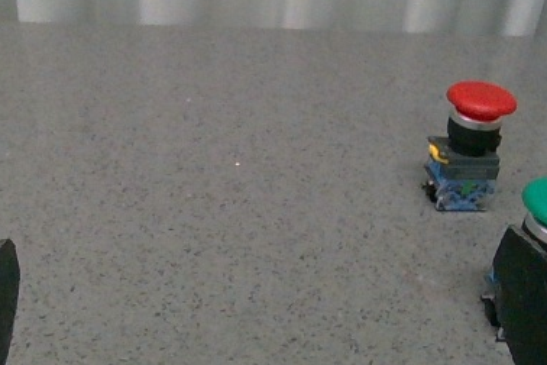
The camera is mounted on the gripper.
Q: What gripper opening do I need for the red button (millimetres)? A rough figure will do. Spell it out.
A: Thirty-six millimetres.
